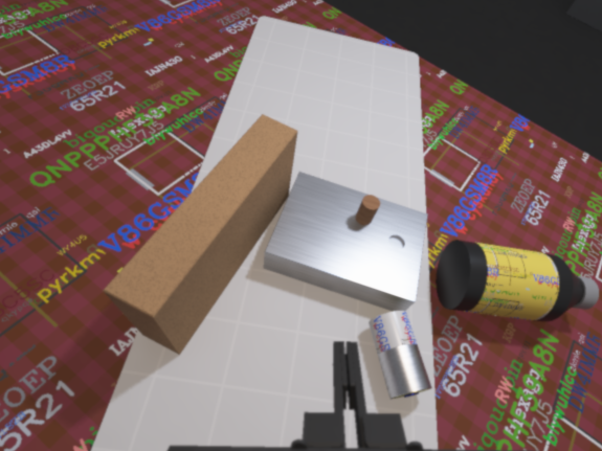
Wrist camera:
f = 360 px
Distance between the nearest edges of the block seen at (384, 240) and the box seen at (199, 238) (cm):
0.5 centimetres
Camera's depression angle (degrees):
56 deg
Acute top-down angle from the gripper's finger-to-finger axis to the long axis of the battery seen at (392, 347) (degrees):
77 deg
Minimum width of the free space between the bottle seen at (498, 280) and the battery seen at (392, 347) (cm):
4.1 centimetres
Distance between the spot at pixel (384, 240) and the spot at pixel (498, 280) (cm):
9.9 centimetres
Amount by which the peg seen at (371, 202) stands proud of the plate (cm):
2.5 centimetres
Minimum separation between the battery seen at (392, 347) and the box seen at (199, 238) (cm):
12.1 centimetres
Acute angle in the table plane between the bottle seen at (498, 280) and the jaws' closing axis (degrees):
3 deg
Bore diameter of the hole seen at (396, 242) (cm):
1.6 centimetres
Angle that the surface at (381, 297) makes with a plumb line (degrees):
0 deg
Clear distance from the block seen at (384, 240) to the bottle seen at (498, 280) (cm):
2.3 centimetres
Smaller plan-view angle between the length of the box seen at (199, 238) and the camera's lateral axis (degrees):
63 deg
